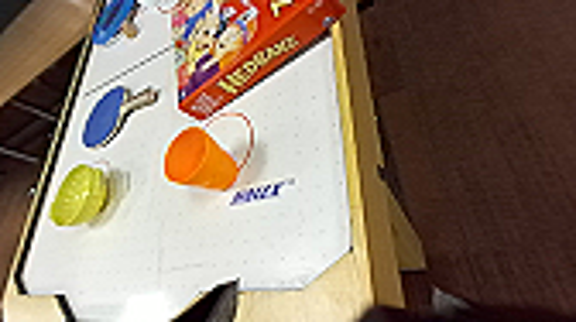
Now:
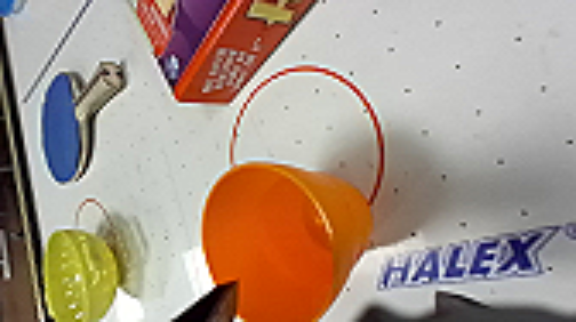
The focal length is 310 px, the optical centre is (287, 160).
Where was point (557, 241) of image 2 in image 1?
[285, 185]
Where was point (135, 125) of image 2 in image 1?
[152, 122]
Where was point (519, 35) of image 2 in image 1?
[297, 117]
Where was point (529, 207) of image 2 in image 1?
[283, 173]
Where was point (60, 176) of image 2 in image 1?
[89, 141]
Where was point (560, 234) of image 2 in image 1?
[287, 182]
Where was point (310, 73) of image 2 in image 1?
[237, 115]
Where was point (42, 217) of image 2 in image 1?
[59, 169]
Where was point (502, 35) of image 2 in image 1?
[293, 116]
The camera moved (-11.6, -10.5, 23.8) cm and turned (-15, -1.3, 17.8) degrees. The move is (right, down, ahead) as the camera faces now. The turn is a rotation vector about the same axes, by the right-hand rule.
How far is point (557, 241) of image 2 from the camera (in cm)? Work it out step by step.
In image 1: (285, 185)
Lens distortion: small
Without the rotation = (285, 185) rotated by (15, 1.3, -17.8) degrees = (287, 103)
Parallax in x = 287 - 557 = -270 px
Pixels from centre = 287 - 287 = 0 px
Depth = (focal length · move right - pixels from centre · move ahead) / parallax = (310 · (-11.6) - 0 · 23.8) / (-270) = (-3596 - 0) / (-270) = -3596 / (-270) = 13.3 cm
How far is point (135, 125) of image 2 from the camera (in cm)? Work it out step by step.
In image 1: (152, 122)
Lens distortion: small
Without the rotation = (152, 122) rotated by (15, 1.3, -17.8) degrees = (136, 83)
Parallax in y = 83 - 125 = -42 px
Pixels from centre = 83 - 160 = -77 px
Depth = (focal length · move down - pixels from centre · move ahead) / parallax = (310 · (-10.5) - (-77) · 23.8) / (-42) = (-3255 - (-1832.6)) / (-42) = -1422.4 / (-42) = 33.9 cm
